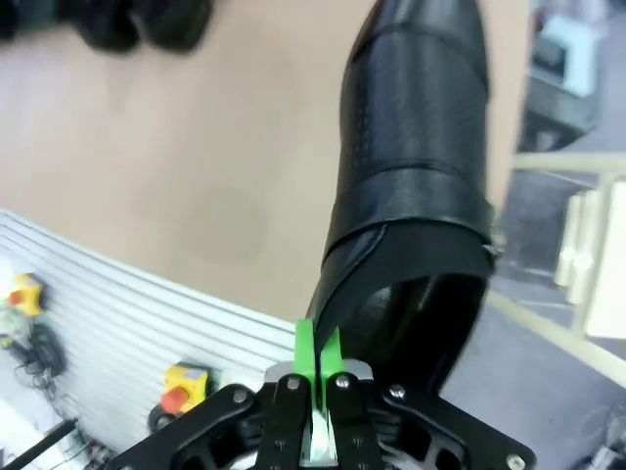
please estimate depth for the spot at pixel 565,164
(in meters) The spot at pixel 565,164 has a depth from the camera of 0.637 m.
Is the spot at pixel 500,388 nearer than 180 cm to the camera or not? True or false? true
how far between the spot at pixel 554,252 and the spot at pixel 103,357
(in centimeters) The distance of the spot at pixel 554,252 from the spot at pixel 103,357 is about 147.5 cm.
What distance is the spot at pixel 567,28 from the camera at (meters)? Along the camera's viewing axis, the spot at pixel 567,28 is 0.626 m out.
